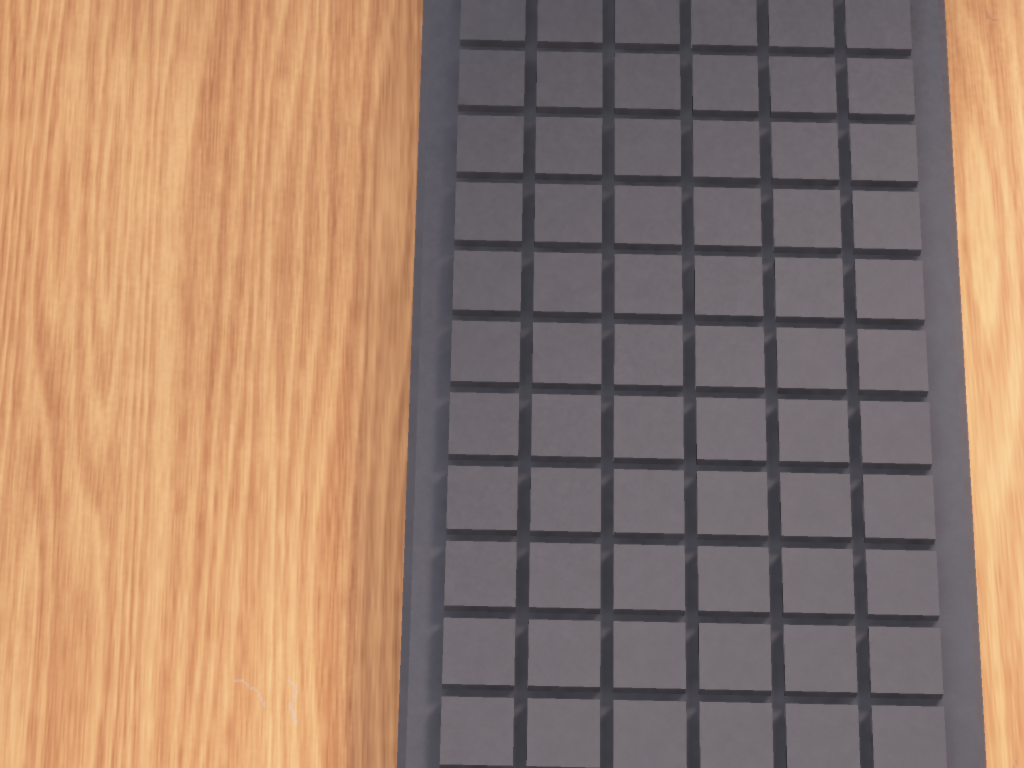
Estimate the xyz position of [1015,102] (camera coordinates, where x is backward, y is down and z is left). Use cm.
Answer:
(-82.9, -7.0, -12.6)

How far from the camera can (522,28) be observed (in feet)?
2.681

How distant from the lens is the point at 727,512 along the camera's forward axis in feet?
2.480

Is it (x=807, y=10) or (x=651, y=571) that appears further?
(x=807, y=10)

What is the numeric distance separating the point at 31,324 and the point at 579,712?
0.168 meters

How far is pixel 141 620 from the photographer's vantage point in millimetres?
760

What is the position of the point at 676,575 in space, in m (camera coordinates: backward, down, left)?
(-0.748, 0.043, -0.037)

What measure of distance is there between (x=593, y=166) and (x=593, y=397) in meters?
0.063

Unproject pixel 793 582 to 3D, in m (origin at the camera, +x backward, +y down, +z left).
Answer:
(-0.748, 0.045, -0.063)

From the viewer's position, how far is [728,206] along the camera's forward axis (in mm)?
794

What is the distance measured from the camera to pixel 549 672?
73.7 cm

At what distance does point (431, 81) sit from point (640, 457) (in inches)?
4.54

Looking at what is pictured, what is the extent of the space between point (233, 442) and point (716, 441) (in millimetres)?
114

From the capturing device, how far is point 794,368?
77.4 centimetres

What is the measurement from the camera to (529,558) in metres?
0.753

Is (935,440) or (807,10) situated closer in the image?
(935,440)

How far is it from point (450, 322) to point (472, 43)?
78 mm

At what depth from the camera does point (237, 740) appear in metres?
0.746

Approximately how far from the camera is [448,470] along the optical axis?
2.493 feet

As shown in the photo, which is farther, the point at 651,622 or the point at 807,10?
the point at 807,10

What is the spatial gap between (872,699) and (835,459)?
0.058m
